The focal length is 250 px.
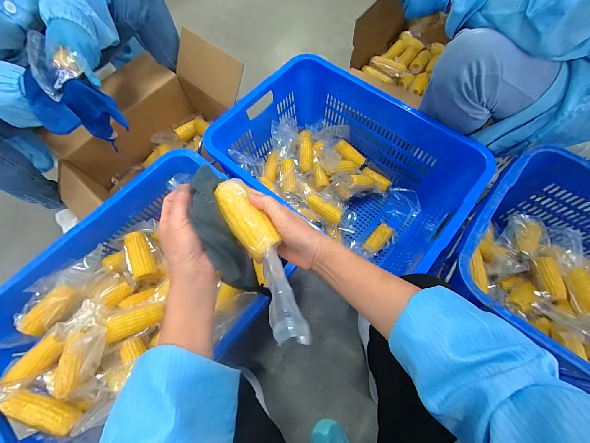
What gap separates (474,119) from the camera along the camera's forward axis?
0.59 metres

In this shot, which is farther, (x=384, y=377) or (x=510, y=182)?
(x=510, y=182)

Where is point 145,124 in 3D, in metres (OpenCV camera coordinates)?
(-0.528, -0.344, 0.896)

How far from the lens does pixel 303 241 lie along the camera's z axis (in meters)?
0.32

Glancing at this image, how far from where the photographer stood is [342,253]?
0.33 meters

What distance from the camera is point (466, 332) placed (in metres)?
0.26

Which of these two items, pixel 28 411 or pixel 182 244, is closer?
pixel 182 244

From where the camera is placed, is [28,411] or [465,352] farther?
[28,411]

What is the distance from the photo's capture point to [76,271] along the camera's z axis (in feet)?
1.86

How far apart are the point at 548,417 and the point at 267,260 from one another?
0.26 metres

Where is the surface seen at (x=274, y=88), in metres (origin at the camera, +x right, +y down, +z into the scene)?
(-0.059, -0.376, 0.720)

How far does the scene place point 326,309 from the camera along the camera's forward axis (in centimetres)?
74.9

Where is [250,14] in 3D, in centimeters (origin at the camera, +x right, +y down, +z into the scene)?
(-23.7, -109.6, 134.4)

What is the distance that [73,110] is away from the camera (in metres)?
0.55

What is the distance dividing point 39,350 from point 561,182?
47.49 inches

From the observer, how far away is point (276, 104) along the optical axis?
0.77 meters

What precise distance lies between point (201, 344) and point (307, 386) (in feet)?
1.71

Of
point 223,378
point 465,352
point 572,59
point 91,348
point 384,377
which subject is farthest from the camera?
point 572,59

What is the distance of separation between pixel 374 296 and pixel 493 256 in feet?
2.07

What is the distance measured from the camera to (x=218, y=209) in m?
0.32

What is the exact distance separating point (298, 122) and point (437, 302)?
2.635ft

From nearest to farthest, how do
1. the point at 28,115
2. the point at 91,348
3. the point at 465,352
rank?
the point at 465,352 → the point at 91,348 → the point at 28,115

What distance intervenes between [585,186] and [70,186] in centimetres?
138.2
